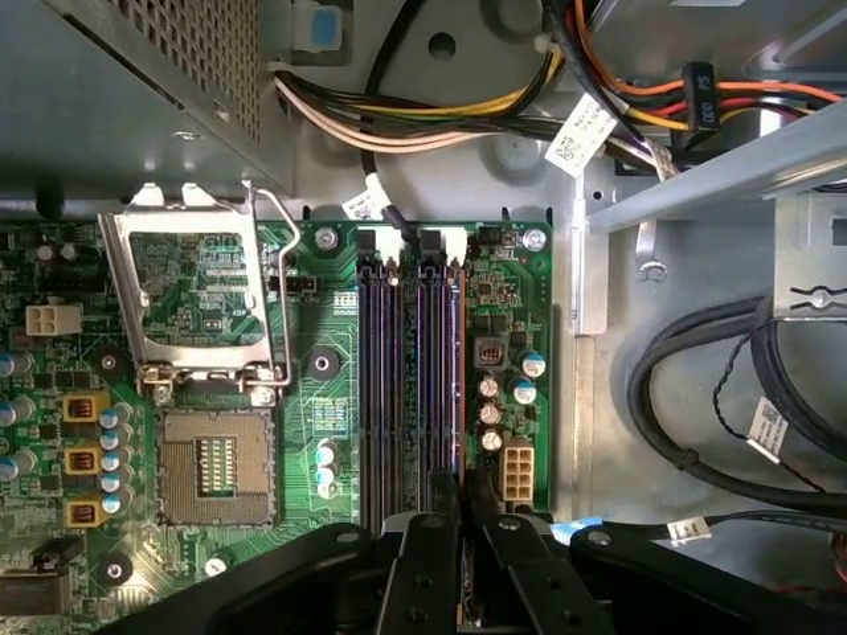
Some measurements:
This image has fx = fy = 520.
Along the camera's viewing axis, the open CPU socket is 184 mm out.
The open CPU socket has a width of 40 mm.
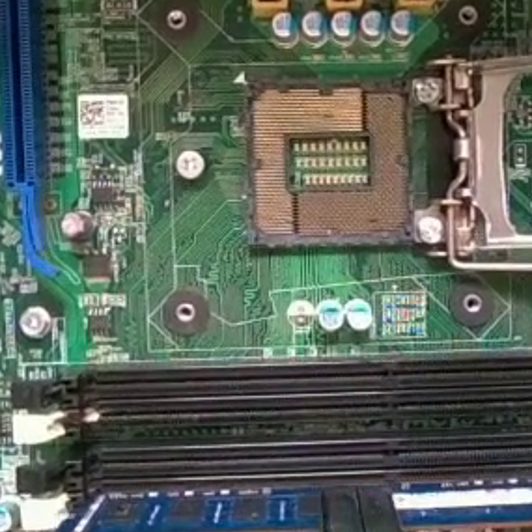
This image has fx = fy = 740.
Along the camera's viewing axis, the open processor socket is 191 mm out.
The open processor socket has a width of 40 mm.
